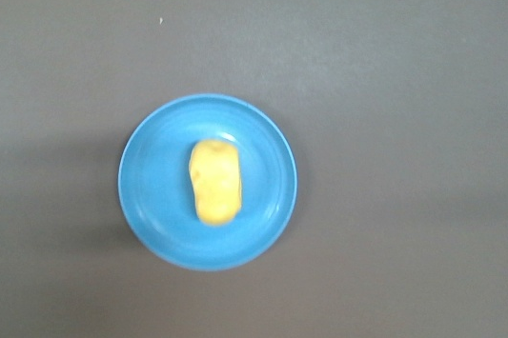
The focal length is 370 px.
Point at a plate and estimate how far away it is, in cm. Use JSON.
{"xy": [154, 185], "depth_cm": 42.5}
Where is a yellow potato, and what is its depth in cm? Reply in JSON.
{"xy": [213, 160], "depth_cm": 38.2}
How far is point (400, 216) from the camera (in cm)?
43.7
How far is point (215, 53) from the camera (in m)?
0.389
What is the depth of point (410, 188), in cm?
42.7
